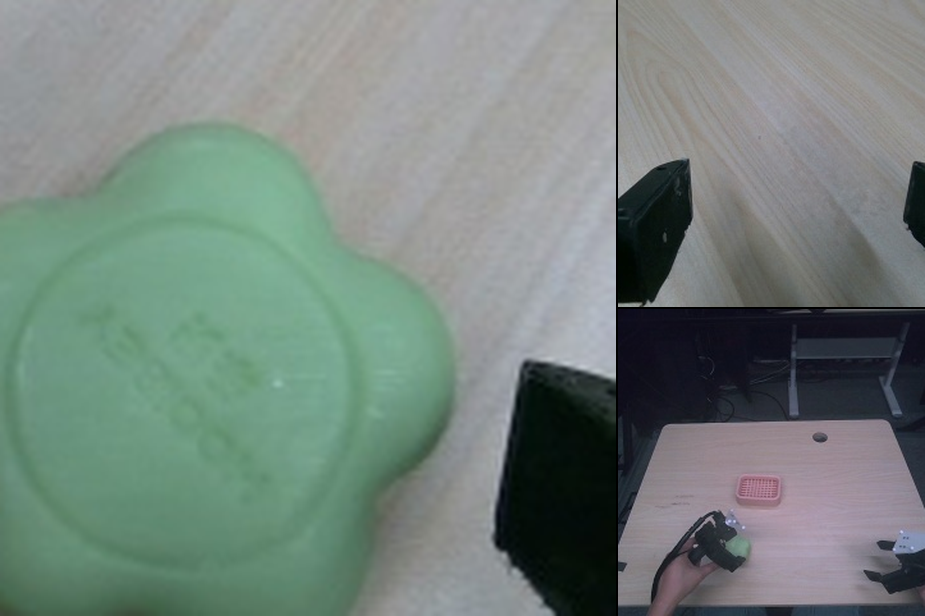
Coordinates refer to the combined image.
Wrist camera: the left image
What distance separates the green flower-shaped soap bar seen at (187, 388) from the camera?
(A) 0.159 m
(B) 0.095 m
B
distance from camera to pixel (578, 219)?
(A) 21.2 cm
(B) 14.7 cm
B
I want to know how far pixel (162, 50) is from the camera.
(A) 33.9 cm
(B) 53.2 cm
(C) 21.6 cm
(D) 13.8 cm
D
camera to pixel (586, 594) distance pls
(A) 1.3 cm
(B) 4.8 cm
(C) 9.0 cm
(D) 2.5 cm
C
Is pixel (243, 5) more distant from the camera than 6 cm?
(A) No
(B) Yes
B
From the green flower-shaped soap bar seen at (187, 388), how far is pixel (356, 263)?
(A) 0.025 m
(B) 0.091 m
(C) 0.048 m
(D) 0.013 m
A
